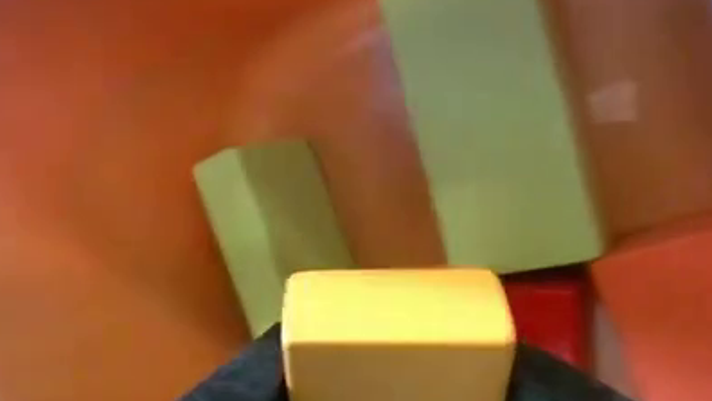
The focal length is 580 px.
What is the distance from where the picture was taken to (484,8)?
0.110 m

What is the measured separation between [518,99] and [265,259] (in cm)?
6.7

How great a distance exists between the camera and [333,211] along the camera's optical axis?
15.5cm

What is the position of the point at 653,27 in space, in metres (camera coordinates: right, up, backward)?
(0.055, 0.032, -0.113)

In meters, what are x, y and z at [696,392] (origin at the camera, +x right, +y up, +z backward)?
(0.065, -0.037, -0.109)

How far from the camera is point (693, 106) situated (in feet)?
0.367

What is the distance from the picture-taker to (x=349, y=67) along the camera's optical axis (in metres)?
0.144

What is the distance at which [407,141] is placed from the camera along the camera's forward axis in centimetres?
14.2

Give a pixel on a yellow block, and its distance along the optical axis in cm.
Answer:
(400, 367), 7.6 cm

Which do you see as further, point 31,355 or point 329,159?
point 329,159

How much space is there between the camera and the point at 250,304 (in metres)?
0.141

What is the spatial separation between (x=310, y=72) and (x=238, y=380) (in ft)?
0.299

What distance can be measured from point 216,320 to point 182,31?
72 millimetres

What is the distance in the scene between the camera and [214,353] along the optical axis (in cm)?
14.9

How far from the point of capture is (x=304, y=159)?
150mm

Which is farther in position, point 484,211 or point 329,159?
point 329,159

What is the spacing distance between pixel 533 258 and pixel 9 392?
109mm
